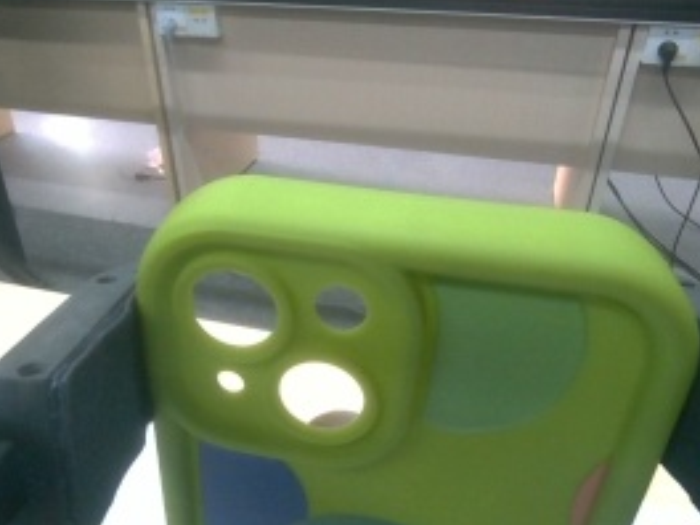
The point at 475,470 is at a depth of 87 mm.
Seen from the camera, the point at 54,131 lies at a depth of 2509 mm.
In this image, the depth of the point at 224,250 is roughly 78 mm.
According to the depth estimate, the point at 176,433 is 91 mm from the camera.
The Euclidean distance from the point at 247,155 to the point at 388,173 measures 540 mm.
